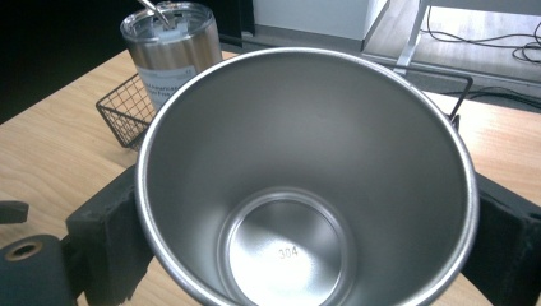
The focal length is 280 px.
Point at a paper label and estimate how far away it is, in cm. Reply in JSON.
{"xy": [162, 80], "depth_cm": 25.8}
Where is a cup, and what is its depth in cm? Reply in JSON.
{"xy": [174, 52], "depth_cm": 24.1}
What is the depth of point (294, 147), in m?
0.105
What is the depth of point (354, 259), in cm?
9.9
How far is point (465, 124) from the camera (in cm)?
37.1
